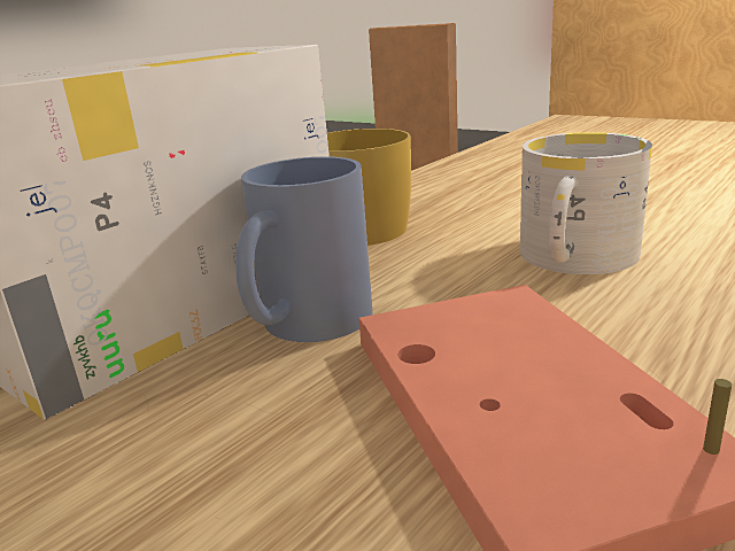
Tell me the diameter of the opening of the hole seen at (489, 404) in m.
0.009 m
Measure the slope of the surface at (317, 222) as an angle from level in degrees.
90 deg
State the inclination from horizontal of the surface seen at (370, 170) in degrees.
89 deg
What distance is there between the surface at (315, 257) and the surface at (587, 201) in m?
0.197 m
